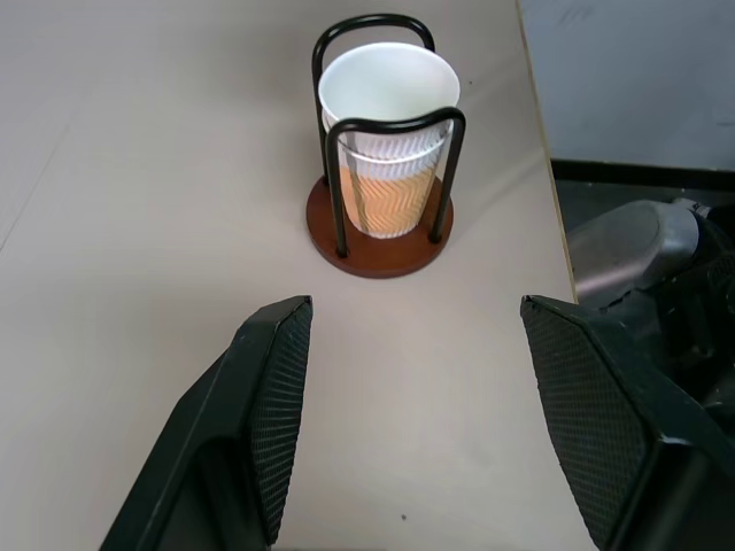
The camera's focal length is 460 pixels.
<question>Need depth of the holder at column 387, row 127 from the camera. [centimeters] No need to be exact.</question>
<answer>about 21 centimeters</answer>
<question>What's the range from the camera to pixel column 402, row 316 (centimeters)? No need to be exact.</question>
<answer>about 29 centimeters</answer>
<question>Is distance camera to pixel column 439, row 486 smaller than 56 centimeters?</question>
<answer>yes</answer>
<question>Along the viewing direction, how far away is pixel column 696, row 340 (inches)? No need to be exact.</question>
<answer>about 14 inches</answer>
